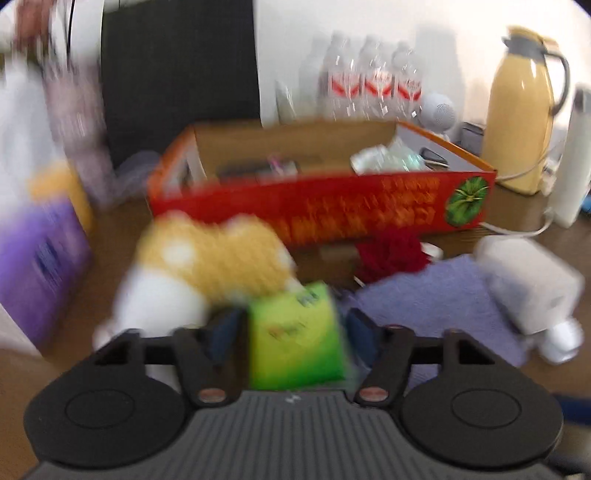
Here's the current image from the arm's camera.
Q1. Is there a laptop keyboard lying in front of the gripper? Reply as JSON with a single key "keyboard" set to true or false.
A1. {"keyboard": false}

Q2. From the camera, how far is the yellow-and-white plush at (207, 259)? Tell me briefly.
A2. 156 millimeters from the camera.

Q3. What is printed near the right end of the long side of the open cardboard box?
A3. There is a round green design printed there, next to some yellowish lettering.

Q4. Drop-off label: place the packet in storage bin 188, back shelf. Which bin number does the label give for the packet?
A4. Bin 188

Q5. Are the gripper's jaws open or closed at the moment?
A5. They are open.

